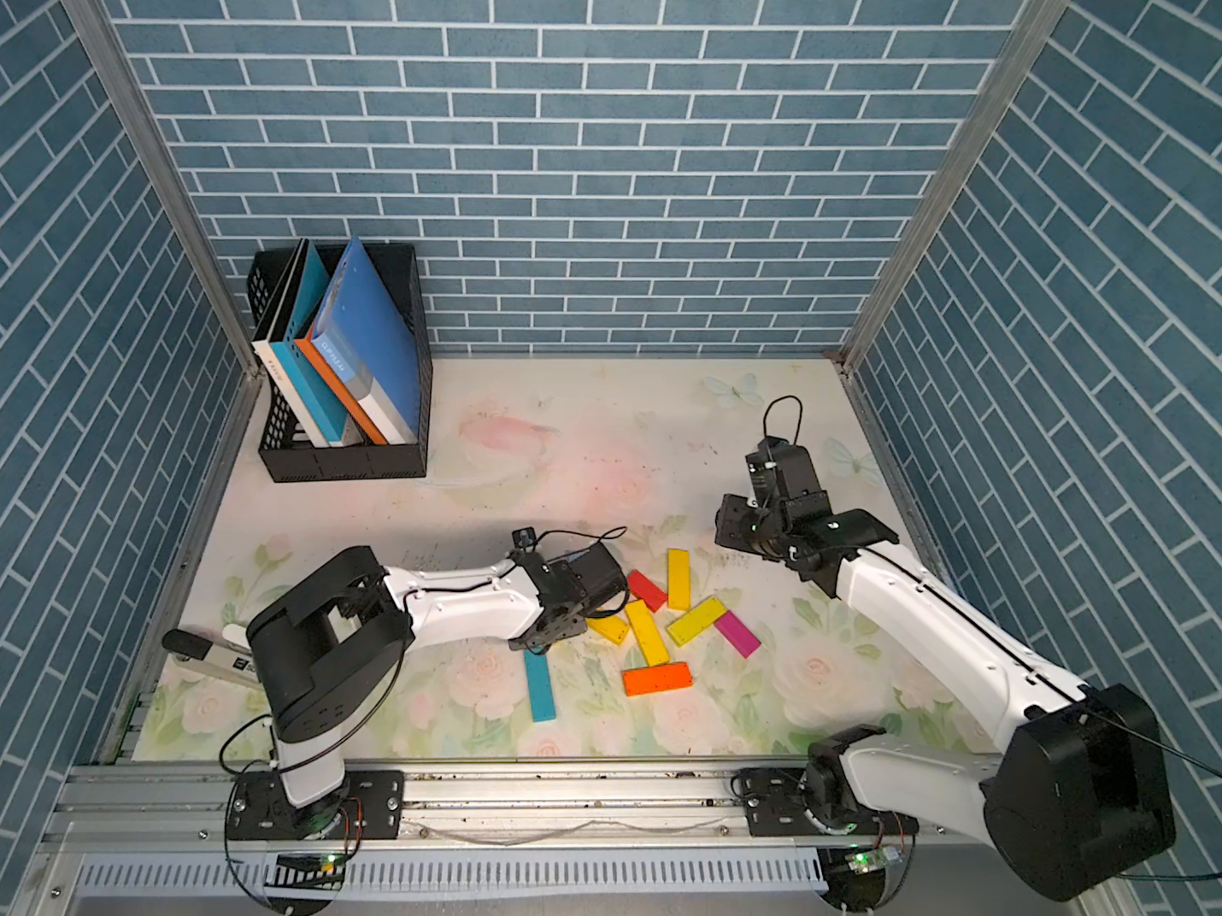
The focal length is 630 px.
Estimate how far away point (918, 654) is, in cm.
51.7
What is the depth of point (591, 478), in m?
1.070
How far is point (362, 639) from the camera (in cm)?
46.3
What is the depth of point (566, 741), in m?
0.804
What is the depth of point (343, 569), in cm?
49.7
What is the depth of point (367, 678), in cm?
46.9
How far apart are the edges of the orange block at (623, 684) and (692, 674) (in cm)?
9.5
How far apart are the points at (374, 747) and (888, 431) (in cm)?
102.8
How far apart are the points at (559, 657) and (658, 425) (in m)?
0.455
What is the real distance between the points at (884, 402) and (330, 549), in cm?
102.5
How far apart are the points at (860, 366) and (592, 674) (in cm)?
84.6
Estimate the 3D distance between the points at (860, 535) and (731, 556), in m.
0.384
